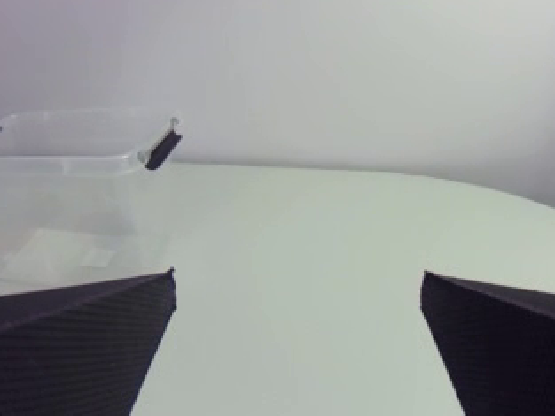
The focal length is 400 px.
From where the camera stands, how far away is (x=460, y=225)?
1.889 ft

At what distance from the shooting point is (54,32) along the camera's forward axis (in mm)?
699

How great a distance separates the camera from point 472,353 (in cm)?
7.6

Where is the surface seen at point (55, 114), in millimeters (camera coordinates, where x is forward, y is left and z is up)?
(493, 312, 125)

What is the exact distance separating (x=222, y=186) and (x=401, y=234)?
315 mm

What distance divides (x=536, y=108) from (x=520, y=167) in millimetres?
131

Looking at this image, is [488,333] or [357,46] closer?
[488,333]

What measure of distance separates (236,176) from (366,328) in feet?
1.397

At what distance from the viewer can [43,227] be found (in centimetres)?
38.4

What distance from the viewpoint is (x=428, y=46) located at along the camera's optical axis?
0.654 metres

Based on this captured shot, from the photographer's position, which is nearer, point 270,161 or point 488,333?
point 488,333

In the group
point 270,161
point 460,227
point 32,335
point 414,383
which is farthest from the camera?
point 270,161

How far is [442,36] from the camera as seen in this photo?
0.641 metres

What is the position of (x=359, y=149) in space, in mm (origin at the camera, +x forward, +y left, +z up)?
(765, -158, 113)

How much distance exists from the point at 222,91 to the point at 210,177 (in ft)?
0.544

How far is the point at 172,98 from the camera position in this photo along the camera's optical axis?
751mm

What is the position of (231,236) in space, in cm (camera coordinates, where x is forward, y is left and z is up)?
(55.8, 6.4, -4.0)

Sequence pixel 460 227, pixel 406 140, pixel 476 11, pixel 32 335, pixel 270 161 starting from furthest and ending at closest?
pixel 270 161, pixel 406 140, pixel 476 11, pixel 460 227, pixel 32 335

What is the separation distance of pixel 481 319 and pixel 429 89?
70.8 cm

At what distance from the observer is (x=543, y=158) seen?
28.48 inches

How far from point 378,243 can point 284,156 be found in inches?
12.32

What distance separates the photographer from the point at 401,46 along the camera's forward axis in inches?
26.02

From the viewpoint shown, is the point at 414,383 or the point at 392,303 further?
the point at 392,303
